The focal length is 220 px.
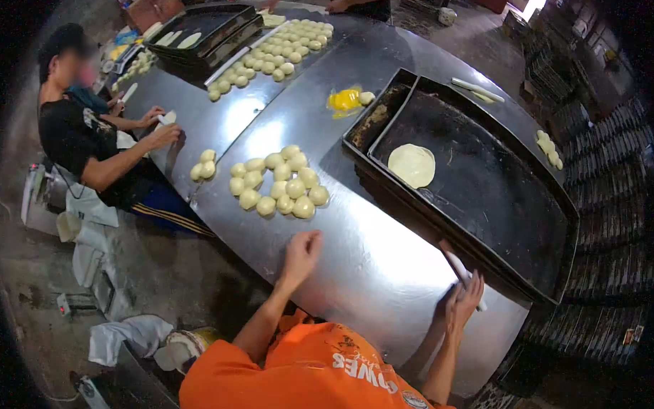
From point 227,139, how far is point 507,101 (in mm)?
1146

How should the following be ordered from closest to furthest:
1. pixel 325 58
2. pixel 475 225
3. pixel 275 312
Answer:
pixel 275 312, pixel 475 225, pixel 325 58

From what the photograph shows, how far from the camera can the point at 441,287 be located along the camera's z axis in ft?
1.74

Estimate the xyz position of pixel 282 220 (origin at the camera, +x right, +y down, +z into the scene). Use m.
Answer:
(-0.121, 0.043, 0.596)

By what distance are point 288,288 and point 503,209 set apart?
0.60 metres

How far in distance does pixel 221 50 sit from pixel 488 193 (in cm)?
109.9

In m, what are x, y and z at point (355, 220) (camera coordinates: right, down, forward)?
(0.075, 0.043, 0.582)

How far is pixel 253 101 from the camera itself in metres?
0.73

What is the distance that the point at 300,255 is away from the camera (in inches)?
18.48

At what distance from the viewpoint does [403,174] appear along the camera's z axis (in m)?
0.53

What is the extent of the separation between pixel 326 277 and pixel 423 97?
60.3 cm

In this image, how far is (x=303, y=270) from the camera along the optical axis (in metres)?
0.46

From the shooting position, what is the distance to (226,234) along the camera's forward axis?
0.60 metres

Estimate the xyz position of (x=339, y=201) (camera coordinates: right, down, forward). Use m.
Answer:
(0.033, -0.008, 0.600)

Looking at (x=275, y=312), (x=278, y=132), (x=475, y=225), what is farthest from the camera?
(x=278, y=132)

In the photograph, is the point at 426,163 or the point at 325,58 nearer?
the point at 426,163

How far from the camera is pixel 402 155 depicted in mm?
539

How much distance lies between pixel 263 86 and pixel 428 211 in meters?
0.72

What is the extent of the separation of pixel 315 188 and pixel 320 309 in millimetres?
329

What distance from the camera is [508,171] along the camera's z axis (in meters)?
0.49

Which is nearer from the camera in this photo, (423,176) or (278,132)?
(423,176)

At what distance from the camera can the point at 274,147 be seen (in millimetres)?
659
